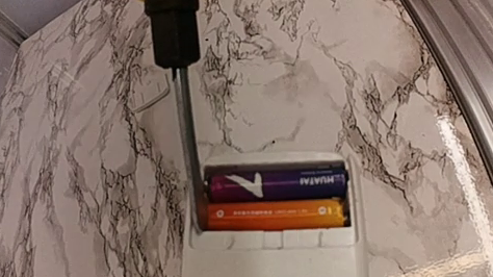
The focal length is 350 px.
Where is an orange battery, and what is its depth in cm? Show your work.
Location: (321, 213)
Endpoints: (208, 218), (343, 213)
Apparent size = sqrt((343 - 208)^2 + (218 - 213)^2) = 135 px
True size ≈ 4.0 cm
Distance = focal length * true size / apparent size = 350 * 4.0 / 135 = 10.4 cm
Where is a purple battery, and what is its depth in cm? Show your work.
Location: (312, 183)
Endpoints: (208, 188), (346, 183)
Apparent size = sqrt((346 - 208)^2 + (188 - 183)^2) = 138 px
True size ≈ 4.3 cm
Distance = focal length * true size / apparent size = 350 * 4.3 / 138 = 10.9 cm
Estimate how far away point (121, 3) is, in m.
0.515
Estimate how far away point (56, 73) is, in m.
0.499
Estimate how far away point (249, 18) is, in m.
0.384
